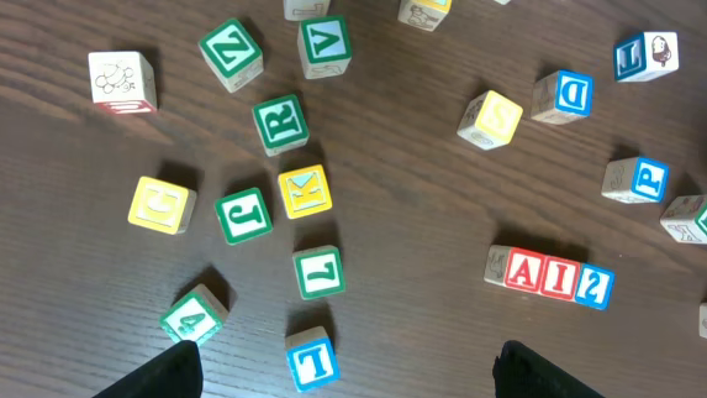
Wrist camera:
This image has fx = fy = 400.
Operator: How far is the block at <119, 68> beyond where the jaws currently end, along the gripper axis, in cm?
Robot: Approximately 18.9 cm.
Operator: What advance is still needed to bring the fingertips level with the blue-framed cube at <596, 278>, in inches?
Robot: Approximately 7.2 in.
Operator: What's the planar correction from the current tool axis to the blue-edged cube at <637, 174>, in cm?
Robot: Right by 22.7 cm, down by 3.0 cm.
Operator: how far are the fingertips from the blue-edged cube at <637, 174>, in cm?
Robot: Approximately 32.0 cm.
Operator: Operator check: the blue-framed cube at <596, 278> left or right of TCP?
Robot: Right.
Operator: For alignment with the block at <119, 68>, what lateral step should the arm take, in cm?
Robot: Left by 13.8 cm.
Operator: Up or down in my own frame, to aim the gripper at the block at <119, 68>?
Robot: Up.
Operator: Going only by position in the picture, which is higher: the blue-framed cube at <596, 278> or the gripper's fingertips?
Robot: The blue-framed cube at <596, 278>.
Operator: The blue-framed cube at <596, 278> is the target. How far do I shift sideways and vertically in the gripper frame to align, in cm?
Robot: Right by 19.1 cm, down by 9.9 cm.
